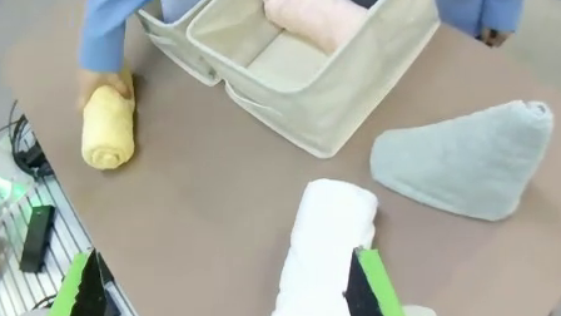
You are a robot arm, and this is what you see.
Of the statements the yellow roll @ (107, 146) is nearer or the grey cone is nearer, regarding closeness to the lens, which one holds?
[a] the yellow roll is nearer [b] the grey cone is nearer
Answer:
[b]
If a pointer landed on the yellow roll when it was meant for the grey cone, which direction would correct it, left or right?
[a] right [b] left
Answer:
[a]
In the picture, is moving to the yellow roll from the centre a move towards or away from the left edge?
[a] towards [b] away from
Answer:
[a]
